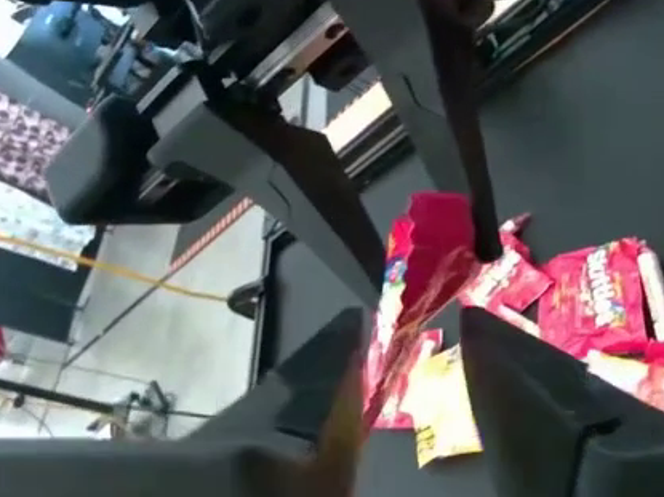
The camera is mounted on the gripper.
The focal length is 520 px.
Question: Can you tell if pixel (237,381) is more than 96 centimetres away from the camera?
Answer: yes

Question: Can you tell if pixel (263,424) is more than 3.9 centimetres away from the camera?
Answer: yes

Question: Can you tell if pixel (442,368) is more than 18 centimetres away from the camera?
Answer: yes

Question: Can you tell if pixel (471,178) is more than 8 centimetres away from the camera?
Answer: yes

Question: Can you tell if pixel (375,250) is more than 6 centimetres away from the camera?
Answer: yes

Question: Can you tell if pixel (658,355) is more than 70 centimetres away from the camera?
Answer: no

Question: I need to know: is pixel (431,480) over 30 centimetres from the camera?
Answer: yes

